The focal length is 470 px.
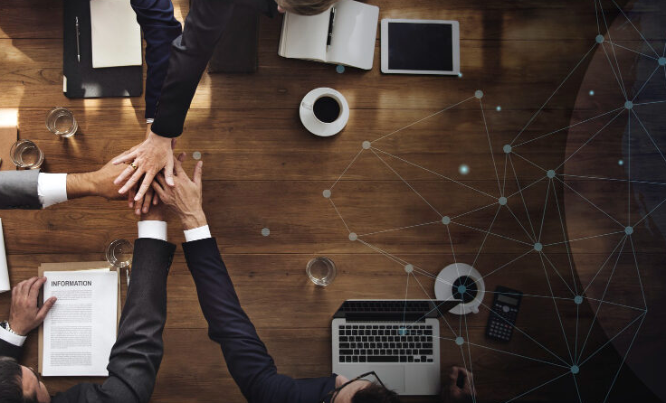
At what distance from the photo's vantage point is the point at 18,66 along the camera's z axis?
1.47 metres

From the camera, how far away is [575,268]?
146 centimetres

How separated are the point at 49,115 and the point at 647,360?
1956 mm

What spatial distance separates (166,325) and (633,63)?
1.65 metres

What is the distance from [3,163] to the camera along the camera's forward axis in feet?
4.78

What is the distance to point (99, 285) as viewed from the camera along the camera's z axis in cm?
144

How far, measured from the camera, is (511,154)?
148 cm

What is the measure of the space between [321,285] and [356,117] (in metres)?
0.54

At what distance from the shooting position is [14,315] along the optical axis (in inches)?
55.5

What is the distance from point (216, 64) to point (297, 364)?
3.16 feet

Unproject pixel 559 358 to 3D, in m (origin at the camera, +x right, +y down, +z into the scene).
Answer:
(0.70, 0.48, 1.46)

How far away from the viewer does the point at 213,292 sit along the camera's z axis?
1.34 meters

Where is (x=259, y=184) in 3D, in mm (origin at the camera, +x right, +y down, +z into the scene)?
(-231, -53, 1471)

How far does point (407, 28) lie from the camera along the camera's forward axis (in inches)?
57.7

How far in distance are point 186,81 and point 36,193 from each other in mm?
538

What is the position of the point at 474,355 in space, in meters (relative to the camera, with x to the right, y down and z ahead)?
(0.44, 0.47, 1.46)

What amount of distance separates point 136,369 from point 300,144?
2.60 ft

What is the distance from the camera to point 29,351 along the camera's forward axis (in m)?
1.44
